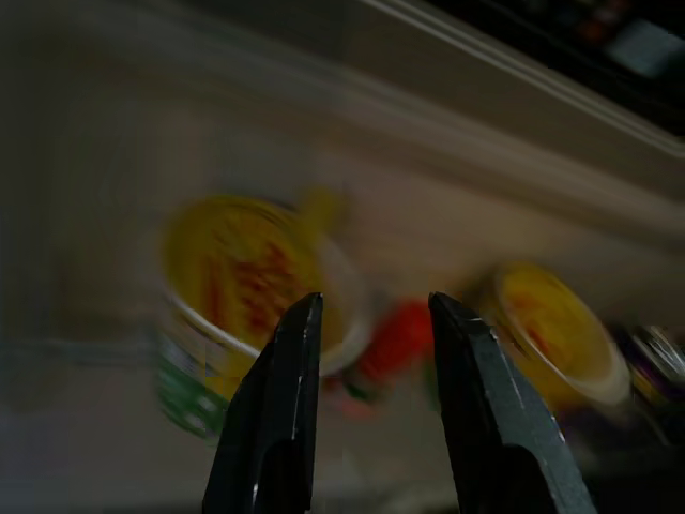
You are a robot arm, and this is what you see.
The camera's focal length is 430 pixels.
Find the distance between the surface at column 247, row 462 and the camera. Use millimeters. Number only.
63
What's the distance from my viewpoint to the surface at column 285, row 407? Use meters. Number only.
0.069
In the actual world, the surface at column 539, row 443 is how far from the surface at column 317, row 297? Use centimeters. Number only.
5.6
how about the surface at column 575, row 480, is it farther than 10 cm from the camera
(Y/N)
N
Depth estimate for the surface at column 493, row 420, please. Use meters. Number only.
0.067
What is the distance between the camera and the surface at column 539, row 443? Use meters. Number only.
0.062
